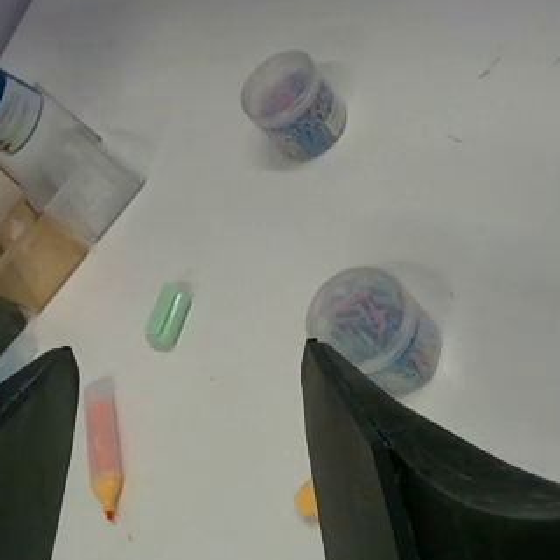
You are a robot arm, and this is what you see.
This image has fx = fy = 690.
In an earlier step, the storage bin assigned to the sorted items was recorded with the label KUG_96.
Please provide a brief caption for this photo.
Gripper above a white surface with stationery items
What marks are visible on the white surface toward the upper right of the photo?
A few small, thin dark marks or scraps are visible there.
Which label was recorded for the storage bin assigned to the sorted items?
KUG_96
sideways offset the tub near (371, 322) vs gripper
right by 3.5 inches
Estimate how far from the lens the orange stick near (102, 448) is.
~19.1 inches
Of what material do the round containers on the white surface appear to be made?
They appear to be made of clear plastic.
